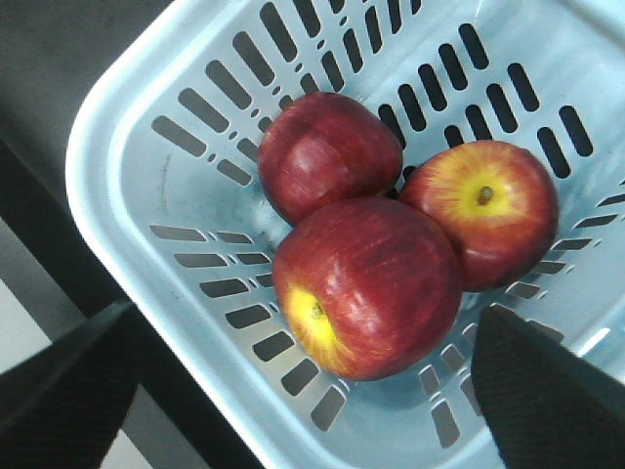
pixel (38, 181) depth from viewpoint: 13.5 inches
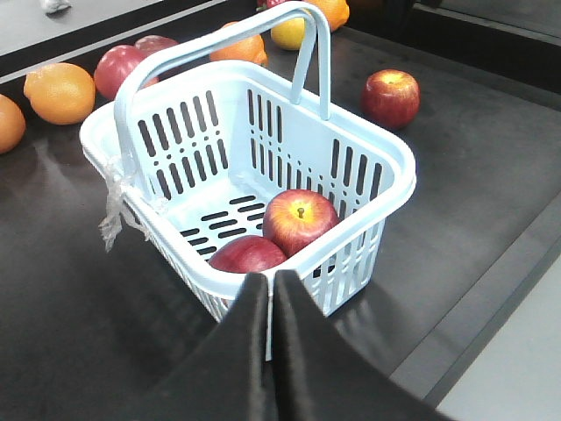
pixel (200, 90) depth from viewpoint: 18.4 inches
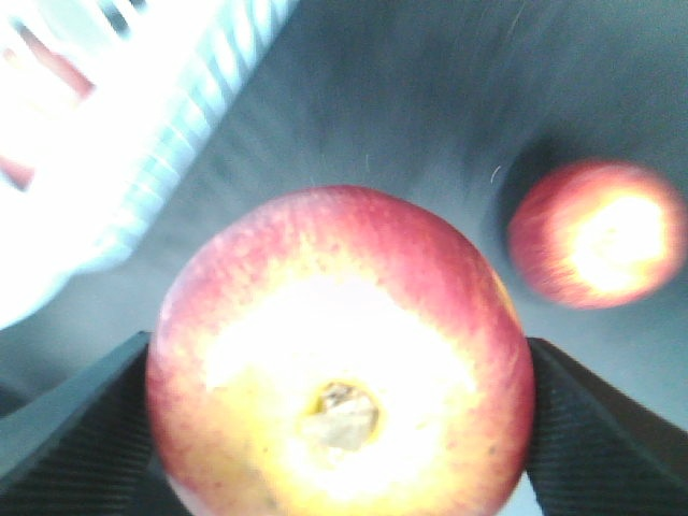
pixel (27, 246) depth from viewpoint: 7.3 inches
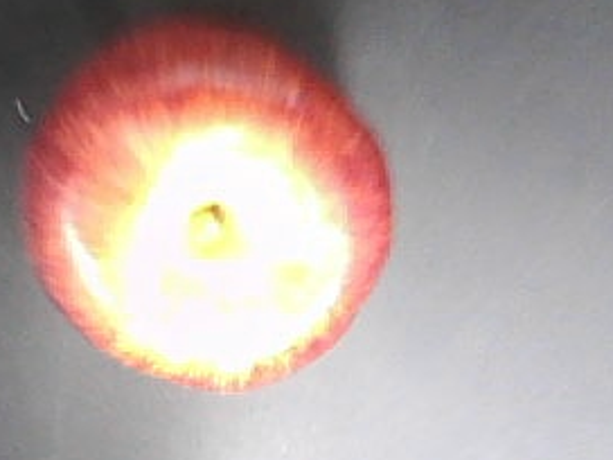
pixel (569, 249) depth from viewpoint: 11.5 inches
